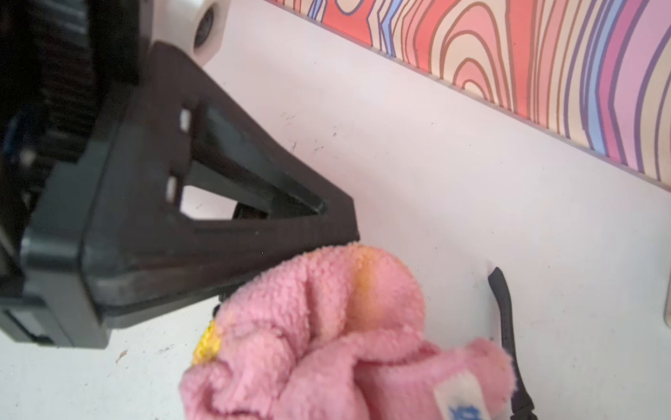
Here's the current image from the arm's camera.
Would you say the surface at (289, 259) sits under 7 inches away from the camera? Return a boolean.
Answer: true
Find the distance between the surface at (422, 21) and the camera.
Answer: 18 inches from the camera.
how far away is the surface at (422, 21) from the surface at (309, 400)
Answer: Estimated: 19 inches.
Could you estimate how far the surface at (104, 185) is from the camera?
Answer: About 2 inches.
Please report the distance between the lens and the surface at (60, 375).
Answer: I'd say 9 inches.
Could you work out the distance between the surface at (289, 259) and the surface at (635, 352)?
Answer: approx 14 inches
